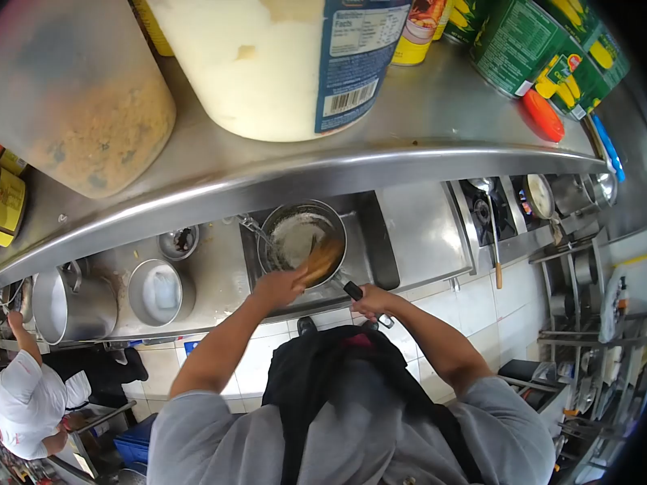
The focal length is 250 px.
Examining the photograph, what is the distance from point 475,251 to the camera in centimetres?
84.0

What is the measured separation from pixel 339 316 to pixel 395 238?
0.78 metres

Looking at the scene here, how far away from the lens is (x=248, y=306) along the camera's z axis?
1.665 ft

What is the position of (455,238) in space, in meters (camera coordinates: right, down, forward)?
(0.460, -0.017, 0.780)

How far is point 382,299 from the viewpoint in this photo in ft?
1.85

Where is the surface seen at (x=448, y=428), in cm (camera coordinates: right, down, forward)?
(15.6, 21.5, 20.4)

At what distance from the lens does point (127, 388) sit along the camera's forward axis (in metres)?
1.08

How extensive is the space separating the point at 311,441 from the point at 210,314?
572mm

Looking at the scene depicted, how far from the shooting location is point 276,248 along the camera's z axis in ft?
2.59

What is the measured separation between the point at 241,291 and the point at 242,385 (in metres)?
0.96

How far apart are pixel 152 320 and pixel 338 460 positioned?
66.4 cm

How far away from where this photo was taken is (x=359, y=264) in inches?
39.57

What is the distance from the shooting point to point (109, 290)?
617mm

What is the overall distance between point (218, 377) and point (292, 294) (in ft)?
0.89

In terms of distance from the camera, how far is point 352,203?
984 millimetres

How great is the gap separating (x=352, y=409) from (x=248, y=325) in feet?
0.96

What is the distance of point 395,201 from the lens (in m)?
0.79

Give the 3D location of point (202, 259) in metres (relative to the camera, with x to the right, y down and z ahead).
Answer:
(-0.364, 0.050, 0.693)
